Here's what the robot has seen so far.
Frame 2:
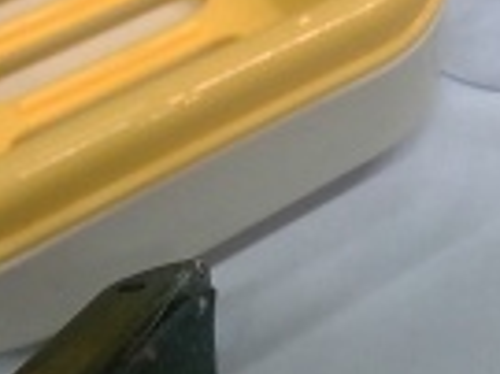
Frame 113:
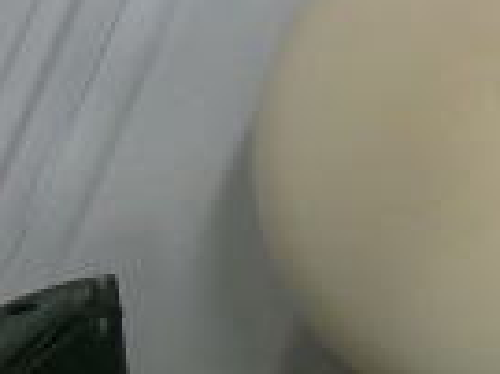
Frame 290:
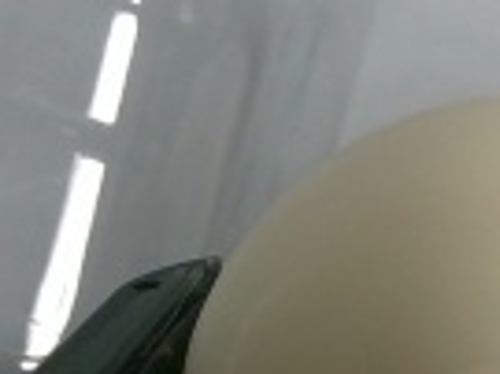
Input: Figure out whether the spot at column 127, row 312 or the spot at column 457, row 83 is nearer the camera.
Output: The spot at column 127, row 312 is closest.
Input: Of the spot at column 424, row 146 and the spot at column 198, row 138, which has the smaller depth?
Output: The spot at column 424, row 146, by the look of it.
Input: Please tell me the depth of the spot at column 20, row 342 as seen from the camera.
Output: Estimated at 15.4 cm.
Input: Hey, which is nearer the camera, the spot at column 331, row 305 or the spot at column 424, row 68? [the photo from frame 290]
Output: The spot at column 331, row 305 is closer to the camera.
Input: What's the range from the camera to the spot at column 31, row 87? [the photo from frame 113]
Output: It's about 14.2 cm away.
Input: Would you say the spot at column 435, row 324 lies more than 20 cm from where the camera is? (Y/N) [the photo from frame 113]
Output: N
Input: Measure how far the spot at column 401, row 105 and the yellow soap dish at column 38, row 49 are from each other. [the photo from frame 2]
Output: 6.5 cm
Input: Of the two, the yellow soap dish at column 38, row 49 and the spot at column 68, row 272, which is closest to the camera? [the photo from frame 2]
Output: Should be the spot at column 68, row 272.
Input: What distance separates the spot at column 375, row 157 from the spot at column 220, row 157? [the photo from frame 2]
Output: Around 4.0 cm.
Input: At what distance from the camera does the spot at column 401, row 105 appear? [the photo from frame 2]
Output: The spot at column 401, row 105 sits about 11.9 cm away.
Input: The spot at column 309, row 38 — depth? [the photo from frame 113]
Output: The depth is 9.4 cm.
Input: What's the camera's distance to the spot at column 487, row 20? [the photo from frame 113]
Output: 8.9 cm, roughly.
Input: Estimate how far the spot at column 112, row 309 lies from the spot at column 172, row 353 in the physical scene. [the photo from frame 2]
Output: Around 0.8 cm.
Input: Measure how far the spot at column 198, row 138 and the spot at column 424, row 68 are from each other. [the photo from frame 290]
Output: That's roughly 4.0 cm.
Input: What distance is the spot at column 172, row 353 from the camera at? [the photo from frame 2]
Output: It's roughly 8.1 cm from the lens.
